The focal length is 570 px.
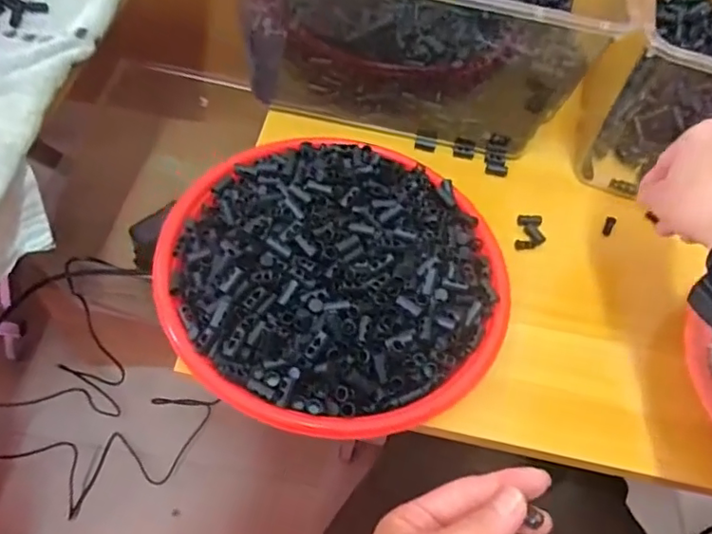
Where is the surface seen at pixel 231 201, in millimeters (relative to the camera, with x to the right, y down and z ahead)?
(-89, -47, 401)

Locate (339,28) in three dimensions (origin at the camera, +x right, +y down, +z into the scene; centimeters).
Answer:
(-1.3, -18.3, 44.0)

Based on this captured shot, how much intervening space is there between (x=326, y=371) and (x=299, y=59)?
0.843ft

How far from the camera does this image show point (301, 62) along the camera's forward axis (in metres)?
0.455

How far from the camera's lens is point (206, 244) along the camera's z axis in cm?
38.4

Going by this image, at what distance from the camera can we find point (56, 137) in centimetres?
65.9

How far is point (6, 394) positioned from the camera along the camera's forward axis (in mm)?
833

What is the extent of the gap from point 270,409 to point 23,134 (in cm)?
30.0

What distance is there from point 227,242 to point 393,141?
0.659 ft

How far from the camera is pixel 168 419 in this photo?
81.1cm

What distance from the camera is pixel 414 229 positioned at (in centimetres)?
39.9

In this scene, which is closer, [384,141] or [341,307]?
[341,307]

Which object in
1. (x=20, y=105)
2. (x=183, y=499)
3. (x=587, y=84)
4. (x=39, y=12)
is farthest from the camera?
(x=183, y=499)

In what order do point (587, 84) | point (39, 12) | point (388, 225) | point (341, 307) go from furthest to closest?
point (587, 84), point (39, 12), point (388, 225), point (341, 307)

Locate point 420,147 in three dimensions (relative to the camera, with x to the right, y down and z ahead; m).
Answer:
(0.056, -0.105, 0.507)

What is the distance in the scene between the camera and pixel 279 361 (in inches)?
13.48

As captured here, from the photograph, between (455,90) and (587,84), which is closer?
(455,90)

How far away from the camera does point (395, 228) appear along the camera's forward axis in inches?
15.67

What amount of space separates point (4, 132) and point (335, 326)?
0.306 metres

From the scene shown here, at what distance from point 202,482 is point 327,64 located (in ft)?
2.052

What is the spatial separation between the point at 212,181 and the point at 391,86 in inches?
6.71

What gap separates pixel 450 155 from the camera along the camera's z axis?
1.662 feet

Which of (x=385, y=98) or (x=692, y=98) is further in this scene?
(x=692, y=98)
